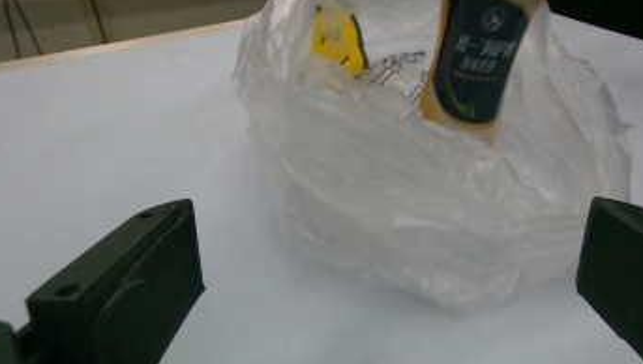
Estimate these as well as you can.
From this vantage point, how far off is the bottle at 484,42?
0.23 metres
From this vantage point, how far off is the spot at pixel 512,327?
0.18 metres
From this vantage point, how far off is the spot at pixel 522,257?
0.21 metres
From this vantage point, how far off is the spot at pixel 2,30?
1.21 metres
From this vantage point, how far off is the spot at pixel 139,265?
0.07 metres
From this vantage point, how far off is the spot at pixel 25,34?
1.25 metres
